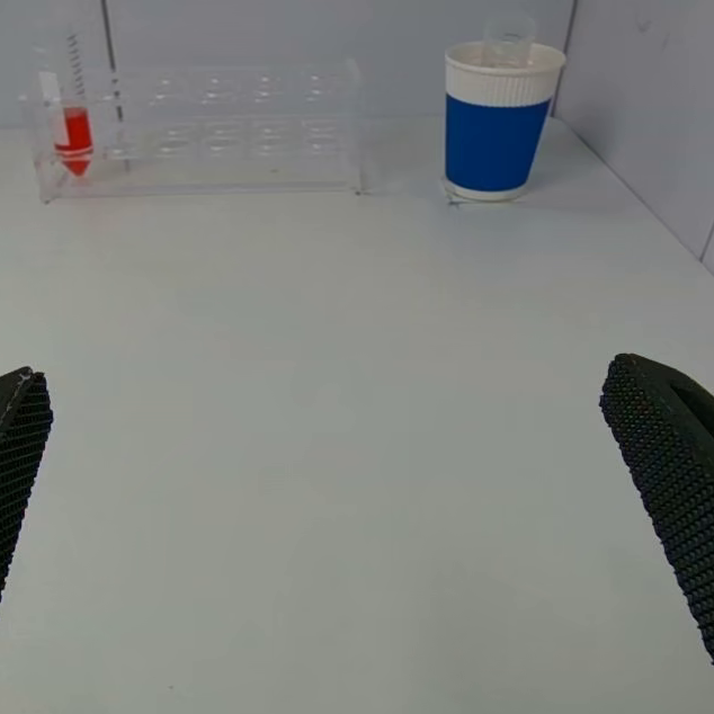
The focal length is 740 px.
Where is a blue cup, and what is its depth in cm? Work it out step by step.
Pixel: (497, 97)
Edges: (500, 199), (505, 66)
Size in pixels = √((505 − 500)² + (199 − 66)²) = 133 px
Real size ≈ 8.8 cm
Distance from the camera = focal length × real size / size in pixels = 740 × 8.8 / 133 = 49.0 cm
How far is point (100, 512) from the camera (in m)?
0.296
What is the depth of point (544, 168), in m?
0.566
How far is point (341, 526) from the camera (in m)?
0.287
